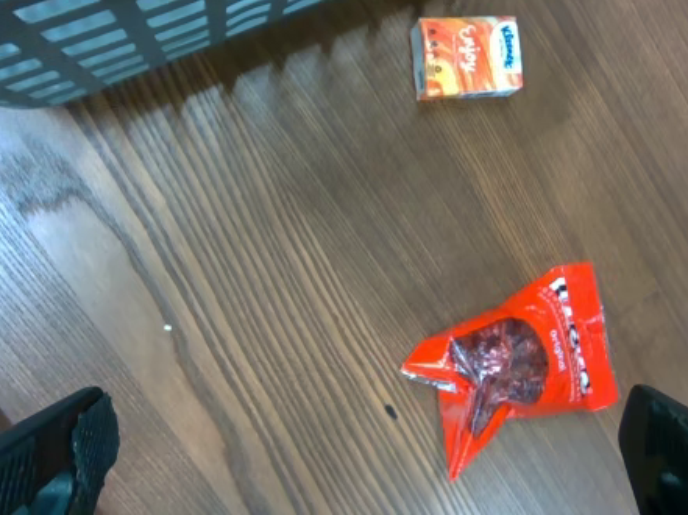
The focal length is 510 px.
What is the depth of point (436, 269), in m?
0.374
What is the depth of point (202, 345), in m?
0.338
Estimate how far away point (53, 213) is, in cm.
31.7
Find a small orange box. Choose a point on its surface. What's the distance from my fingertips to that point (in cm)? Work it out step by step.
Where the fingertips would meet: pixel (363, 414), depth ≈ 9.5 cm
Small orange box: pixel (467, 47), depth ≈ 34.6 cm
Ahead = object depth - fingertip depth = 34.6 - 9.5 = 25.1 cm
Right of the fingertips ≈ 6.8 cm
Down from the fingertips ≈ -16.2 cm
Straight-line distance = √(ahead² + right² + down²) = √(25.1² + 6.8² + (-16.2)²) = 30.6 cm
